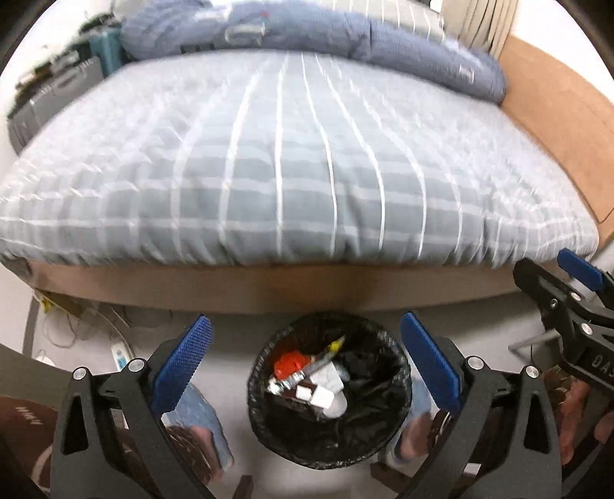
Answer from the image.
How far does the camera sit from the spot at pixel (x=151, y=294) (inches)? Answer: Roughly 12.4 inches.
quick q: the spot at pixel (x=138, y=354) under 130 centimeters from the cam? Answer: Yes.
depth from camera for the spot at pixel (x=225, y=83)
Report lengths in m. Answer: That's 0.336 meters.
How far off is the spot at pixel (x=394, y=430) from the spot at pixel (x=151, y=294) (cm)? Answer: Close to 46.3 centimeters.
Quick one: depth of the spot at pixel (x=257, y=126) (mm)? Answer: Looks like 237 millimeters.
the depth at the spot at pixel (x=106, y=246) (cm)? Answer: About 18.2 centimeters from the camera.
